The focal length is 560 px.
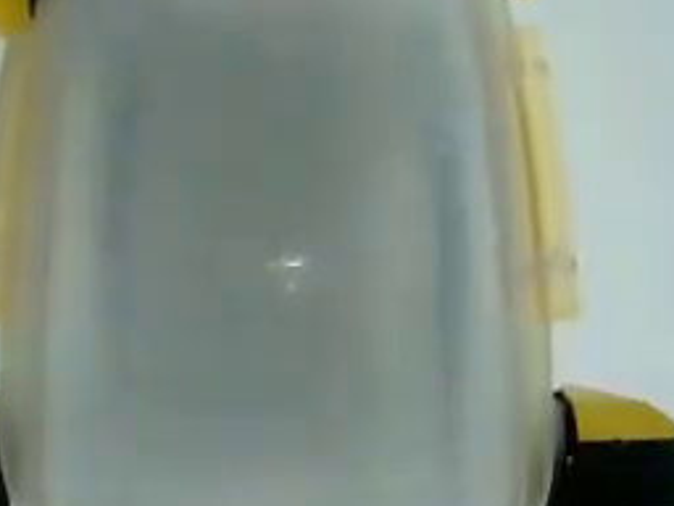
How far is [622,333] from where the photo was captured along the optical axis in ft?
0.577

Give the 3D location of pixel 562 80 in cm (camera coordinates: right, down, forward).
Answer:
(8.3, -5.9, 18.5)

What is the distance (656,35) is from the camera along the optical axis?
0.192 m

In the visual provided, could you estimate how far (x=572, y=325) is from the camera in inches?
6.85

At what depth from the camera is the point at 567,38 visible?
187 mm

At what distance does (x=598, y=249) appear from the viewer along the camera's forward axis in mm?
178

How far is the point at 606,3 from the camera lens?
191mm

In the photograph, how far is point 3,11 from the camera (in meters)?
0.111

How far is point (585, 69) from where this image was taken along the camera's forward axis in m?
0.186

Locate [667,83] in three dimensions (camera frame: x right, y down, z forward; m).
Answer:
(0.135, -0.060, 0.189)

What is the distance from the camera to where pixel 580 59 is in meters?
0.187
